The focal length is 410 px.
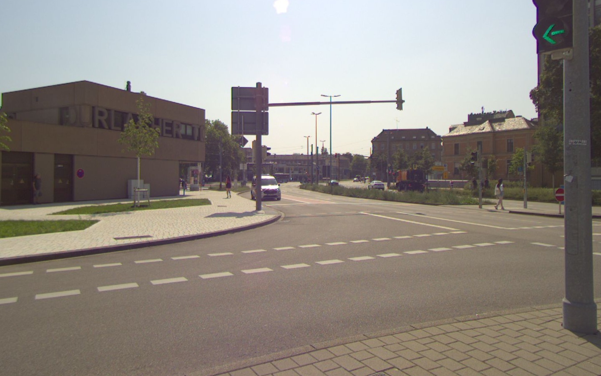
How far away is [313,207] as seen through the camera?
777 inches

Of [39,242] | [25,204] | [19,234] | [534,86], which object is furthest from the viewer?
[534,86]

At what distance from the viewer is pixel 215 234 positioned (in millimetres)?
10502

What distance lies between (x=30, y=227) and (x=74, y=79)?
17.1 m

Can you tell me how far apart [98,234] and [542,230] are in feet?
38.9

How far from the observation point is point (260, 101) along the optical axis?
67.1 ft

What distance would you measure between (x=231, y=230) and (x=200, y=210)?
618 cm

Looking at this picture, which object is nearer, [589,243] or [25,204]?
[589,243]

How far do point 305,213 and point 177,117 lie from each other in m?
21.6

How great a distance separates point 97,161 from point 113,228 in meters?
17.3

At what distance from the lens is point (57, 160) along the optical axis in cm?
2444

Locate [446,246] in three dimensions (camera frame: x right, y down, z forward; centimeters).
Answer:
(300, 115, 872)

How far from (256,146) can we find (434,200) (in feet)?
42.2

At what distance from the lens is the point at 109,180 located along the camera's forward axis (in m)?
27.6

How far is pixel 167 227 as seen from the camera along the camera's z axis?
11458mm

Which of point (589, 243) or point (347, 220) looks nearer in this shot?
point (589, 243)

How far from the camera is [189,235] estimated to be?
10401 mm

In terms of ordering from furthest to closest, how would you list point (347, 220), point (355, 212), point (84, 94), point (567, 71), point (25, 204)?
point (567, 71) → point (84, 94) → point (25, 204) → point (355, 212) → point (347, 220)

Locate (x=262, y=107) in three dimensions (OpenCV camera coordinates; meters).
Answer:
(-1.97, -4.00, 20.94)

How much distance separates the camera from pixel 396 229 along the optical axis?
11311 millimetres

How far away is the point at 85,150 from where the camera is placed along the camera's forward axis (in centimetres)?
2581

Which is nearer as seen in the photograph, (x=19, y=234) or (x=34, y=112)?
(x=19, y=234)

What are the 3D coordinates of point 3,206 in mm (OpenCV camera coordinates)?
(-14562, 873, 19407)
